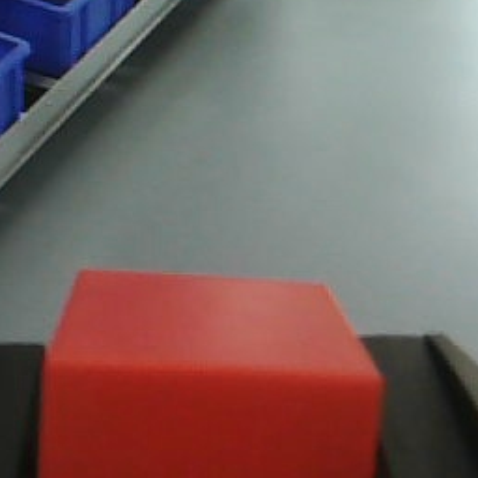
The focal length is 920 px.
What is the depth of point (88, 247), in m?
1.736
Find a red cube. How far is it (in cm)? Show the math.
Position in the image: (211, 432)
Endpoints: (42, 448), (374, 464)
Apparent size = √((374 - 42)² + (464 - 448)²) = 332 px
Actual size ≈ 3.2 cm
Distance = focal length · actual size / apparent size = 920 · 3.2 / 332 = 8.9 cm
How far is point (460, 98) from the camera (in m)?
2.062
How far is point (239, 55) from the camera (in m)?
2.317
